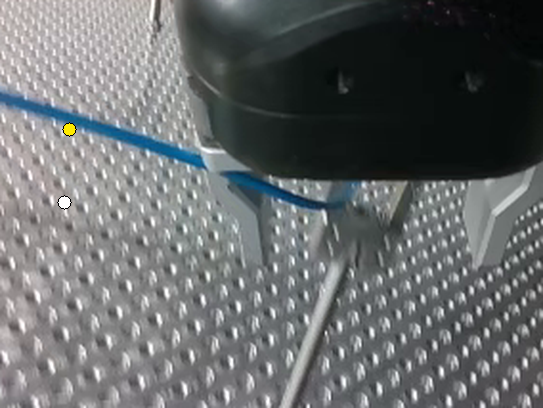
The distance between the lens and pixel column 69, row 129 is 44.7 cm.
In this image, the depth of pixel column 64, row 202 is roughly 37.5 cm.
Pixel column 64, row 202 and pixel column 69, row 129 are 9.2 cm apart.
